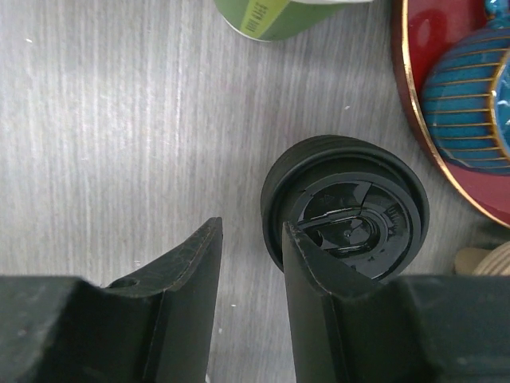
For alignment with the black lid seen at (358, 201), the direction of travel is right.
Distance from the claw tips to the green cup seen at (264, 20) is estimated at 9 cm.
